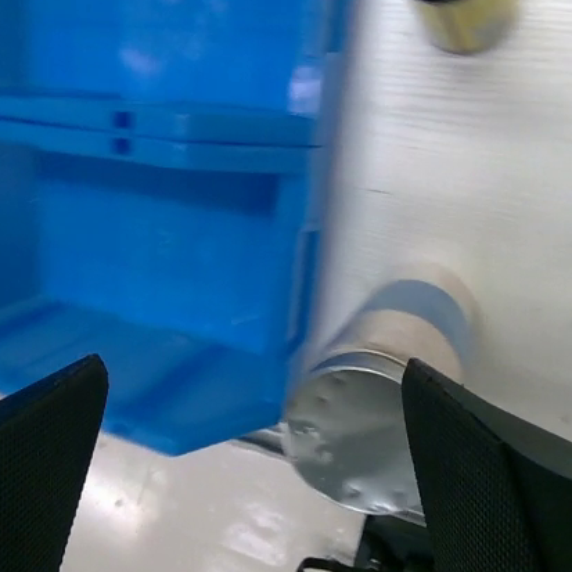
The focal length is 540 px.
How much approach distance remains between the fingertips and the yellow label? Give it in m.
Answer:
0.139 m
I need the distance from the fingertips to the cylinder at pixel 345,439. Give it in m.
Answer:
0.056 m
In image terms, is the yellow label left of the end effector? Write 1 for yes and 0 for no.
Answer:
0
